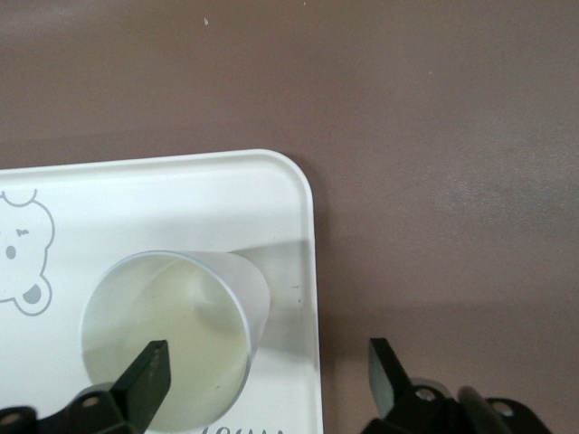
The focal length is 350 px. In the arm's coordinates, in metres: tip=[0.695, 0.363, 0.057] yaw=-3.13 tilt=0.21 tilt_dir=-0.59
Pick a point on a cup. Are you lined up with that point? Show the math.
Cup: pixel (200, 300)
Where the gripper would land: (268, 345)
Gap right in the image ~ -0.057 m
Gap up in the image ~ 0.009 m
Image right, in the arm's axes = (cos(yaw), sin(yaw)) = (cos(-3.13), sin(-3.13)) = (-1.000, -0.012)
Image up, in the arm's axes = (-sin(yaw), cos(yaw)) = (0.012, -1.000)
Move = gap right * image right + gap up * image up = -0.057 * (-1.000, -0.012) + 0.009 * (0.012, -1.000) = (0.057, -0.008) m
New position = tip + move = (0.695, 0.363) + (0.057, -0.008) = (0.752, 0.355) m
Distance to move = sqrt(0.057**2 + (-0.008)**2) = 0.058 m
Lined up (within 0.02 m)? 0.058 >= 0.02, so no
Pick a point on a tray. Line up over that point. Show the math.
Tray: pixel (73, 219)
Where the gripper would land: (268, 345)
Gap right in the image ~ -0.151 m
Gap up in the image ~ 0.063 m
Image right, in the arm's axes = (cos(yaw), sin(yaw)) = (cos(-3.13), sin(-3.13)) = (-1.000, -0.012)
Image up, in the arm's axes = (-sin(yaw), cos(yaw)) = (0.012, -1.000)
Move = gap right * image right + gap up * image up = -0.151 * (-1.000, -0.012) + 0.063 * (0.012, -1.000) = (0.152, -0.061) m
New position = tip + move = (0.695, 0.363) + (0.152, -0.061) = (0.847, 0.302) m
Distance to move = sqrt(0.152**2 + (-0.061)**2) = 0.164 m
Already lined up (within 0.02 m)? 0.164 >= 0.02, so no
